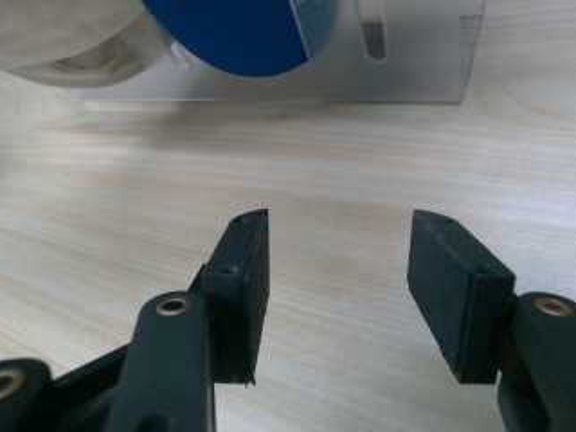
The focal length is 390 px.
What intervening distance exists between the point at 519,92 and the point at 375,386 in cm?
14.0

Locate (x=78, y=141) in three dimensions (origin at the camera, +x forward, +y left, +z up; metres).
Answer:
(0.303, 0.158, 0.057)

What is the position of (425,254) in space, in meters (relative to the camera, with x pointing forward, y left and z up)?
(0.091, -0.033, -0.009)

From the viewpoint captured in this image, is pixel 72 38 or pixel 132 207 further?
pixel 132 207

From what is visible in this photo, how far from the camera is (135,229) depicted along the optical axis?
8.82 inches

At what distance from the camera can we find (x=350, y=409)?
13.2 centimetres

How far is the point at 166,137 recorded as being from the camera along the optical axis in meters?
0.259

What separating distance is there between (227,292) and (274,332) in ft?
0.300

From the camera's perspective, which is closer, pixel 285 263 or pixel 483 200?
pixel 483 200

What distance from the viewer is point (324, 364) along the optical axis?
14.4 cm

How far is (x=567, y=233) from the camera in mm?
132

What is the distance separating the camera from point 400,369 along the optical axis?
0.132 metres

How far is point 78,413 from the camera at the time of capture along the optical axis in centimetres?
6.0

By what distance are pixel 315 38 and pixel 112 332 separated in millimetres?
167

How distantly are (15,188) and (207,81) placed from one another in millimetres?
182

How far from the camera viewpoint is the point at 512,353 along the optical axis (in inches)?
2.63

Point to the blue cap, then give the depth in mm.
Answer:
[233,22], 173 mm

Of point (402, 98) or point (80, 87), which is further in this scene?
point (80, 87)
